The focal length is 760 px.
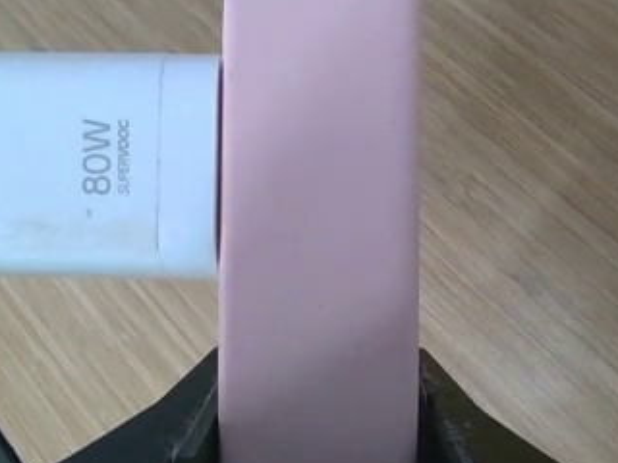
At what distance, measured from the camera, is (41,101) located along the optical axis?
0.102m

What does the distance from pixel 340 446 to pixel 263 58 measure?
0.171 feet

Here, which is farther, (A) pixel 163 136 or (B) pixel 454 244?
(B) pixel 454 244

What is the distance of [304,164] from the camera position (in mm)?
100

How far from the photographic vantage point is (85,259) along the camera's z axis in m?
0.102

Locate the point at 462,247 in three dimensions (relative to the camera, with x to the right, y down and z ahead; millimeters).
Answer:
(47, 5, 230)

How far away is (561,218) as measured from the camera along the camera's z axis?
0.212 m

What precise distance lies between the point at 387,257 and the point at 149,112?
3.7 cm

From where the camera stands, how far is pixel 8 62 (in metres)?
0.104

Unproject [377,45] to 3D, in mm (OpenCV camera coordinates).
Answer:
(9, -25, 102)

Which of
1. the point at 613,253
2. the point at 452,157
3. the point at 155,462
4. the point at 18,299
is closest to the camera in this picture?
the point at 155,462

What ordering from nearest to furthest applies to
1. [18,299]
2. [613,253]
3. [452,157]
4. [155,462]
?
[155,462] < [613,253] < [452,157] < [18,299]

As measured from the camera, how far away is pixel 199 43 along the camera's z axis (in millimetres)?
287

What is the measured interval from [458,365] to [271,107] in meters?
0.154

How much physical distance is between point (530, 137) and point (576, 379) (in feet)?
0.231

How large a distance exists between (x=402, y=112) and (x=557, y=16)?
0.425 ft

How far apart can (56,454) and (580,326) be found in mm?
257

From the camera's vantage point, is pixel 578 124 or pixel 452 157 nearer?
pixel 578 124

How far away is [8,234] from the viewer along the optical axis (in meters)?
0.101

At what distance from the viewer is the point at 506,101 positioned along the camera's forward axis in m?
0.220

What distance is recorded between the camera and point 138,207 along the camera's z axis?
0.329 feet

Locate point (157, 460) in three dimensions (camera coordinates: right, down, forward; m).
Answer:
(-0.017, 0.026, 0.086)
